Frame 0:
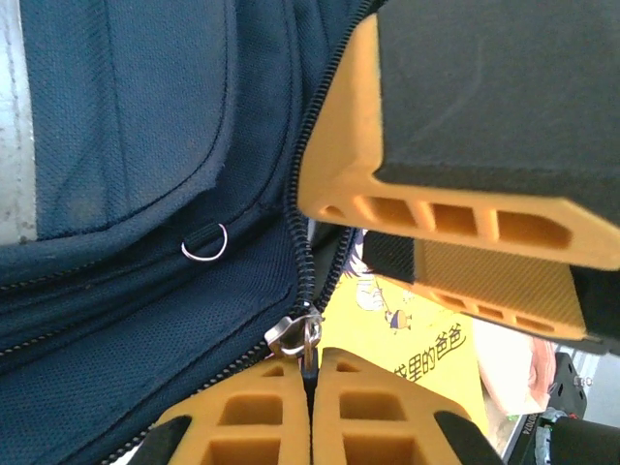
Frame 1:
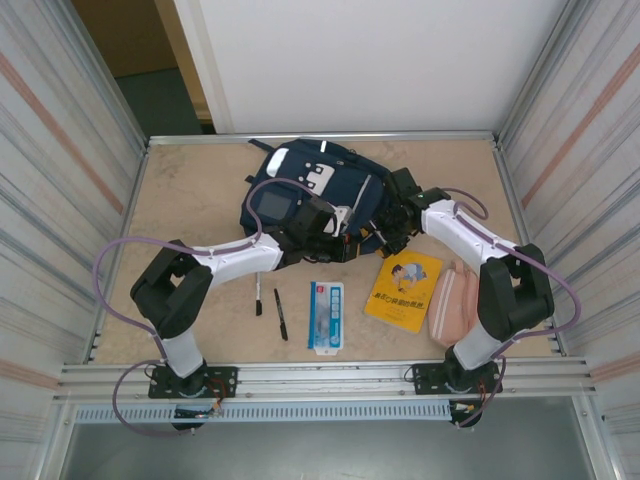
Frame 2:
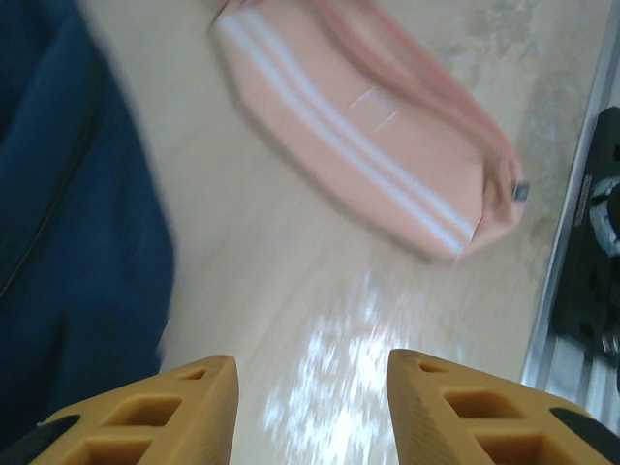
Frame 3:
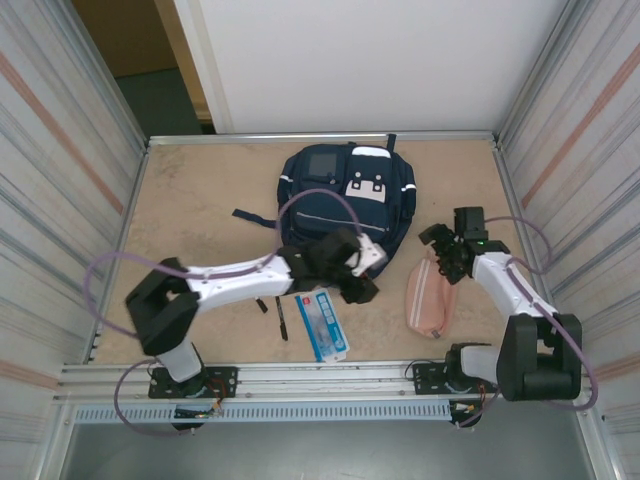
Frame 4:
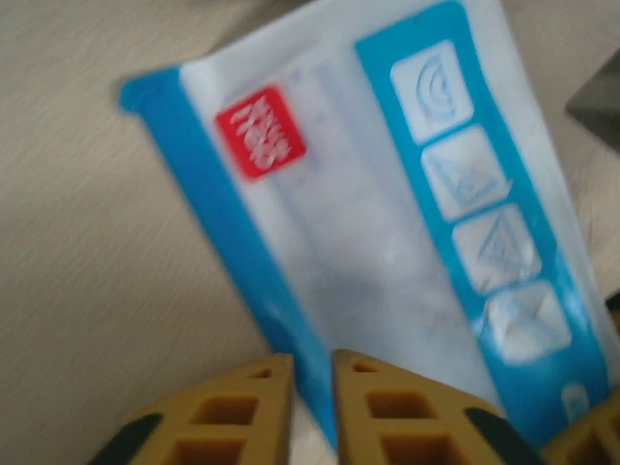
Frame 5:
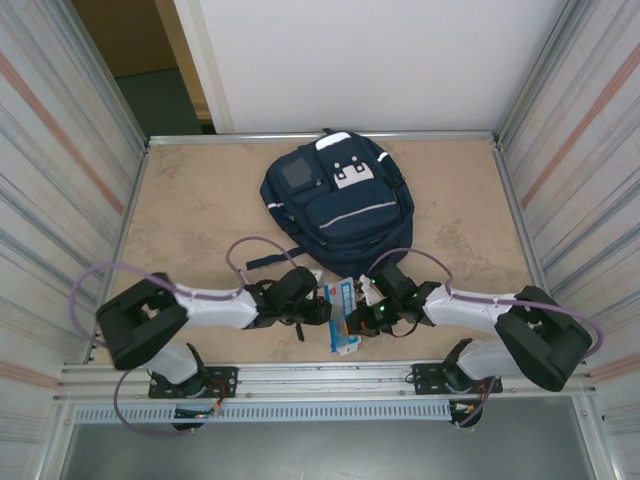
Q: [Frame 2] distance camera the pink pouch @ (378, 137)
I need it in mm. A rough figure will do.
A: 244 mm
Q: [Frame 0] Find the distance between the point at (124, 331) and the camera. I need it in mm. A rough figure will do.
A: 97 mm
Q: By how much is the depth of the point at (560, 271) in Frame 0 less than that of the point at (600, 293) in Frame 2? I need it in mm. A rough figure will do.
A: 147 mm
